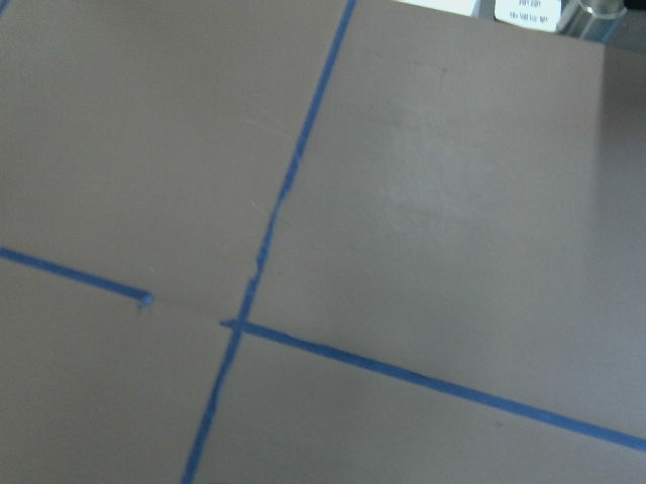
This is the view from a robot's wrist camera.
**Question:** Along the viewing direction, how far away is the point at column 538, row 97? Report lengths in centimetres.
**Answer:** About 52.1 cm.

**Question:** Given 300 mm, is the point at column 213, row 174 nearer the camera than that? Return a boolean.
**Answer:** False

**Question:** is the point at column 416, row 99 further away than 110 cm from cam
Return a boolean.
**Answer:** False

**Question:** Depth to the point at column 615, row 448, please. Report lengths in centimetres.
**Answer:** Roughly 38.6 cm from the viewpoint.

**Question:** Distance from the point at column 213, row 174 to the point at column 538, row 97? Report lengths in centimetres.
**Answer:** roughly 37.0 cm

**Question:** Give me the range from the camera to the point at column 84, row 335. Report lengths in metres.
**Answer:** Maybe 0.445 m.

